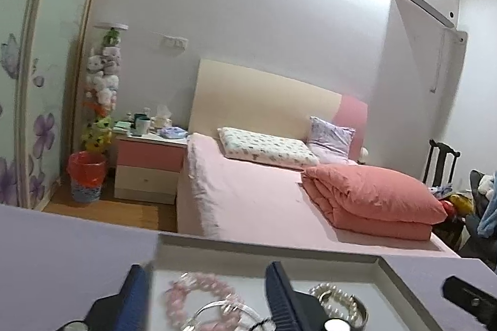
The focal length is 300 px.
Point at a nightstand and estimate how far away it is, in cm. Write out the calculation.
Location: (148, 161)
Edges: (145, 201), (152, 134)
Span in pixels = sqrt((152 - 145)**2 + (201 - 134)**2) = 67 px
True span ~ 46.6 cm
Distance from the camera = focal length * true span / span in pixels = 300 * 46.6 / 67 = 208.7 cm
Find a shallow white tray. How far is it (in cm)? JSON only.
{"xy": [400, 317], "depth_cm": 31.3}
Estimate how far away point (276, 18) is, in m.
1.97
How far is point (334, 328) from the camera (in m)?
0.07
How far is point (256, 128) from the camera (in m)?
2.23
